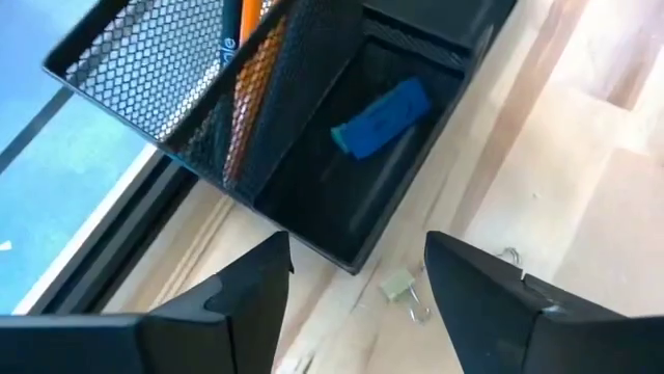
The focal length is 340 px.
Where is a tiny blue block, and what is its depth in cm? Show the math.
Location: (381, 117)
Edges: (340, 149), (426, 91)
Size in pixels = sqrt((426 - 340)^2 + (149 - 91)^2) = 104 px
True size ≈ 5.6 cm
Distance = focal length * true size / size in pixels = 340 * 5.6 / 104 = 18.3 cm
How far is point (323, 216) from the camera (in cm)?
17.7
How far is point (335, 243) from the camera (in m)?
0.171
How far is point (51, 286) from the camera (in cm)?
17.8
